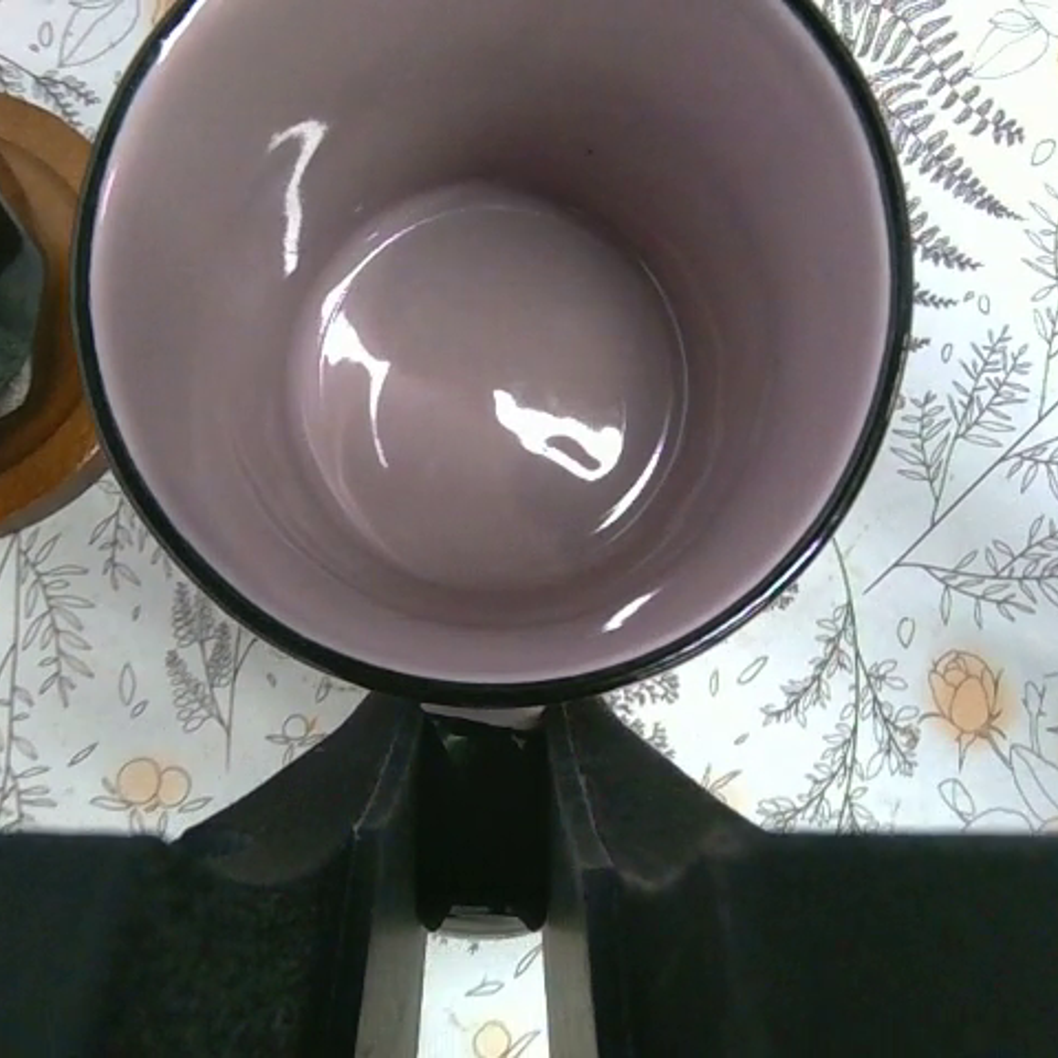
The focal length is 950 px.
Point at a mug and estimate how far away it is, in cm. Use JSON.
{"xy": [490, 265], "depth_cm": 14.3}
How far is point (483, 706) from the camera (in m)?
0.104
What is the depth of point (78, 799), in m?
0.210
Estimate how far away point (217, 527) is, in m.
0.109
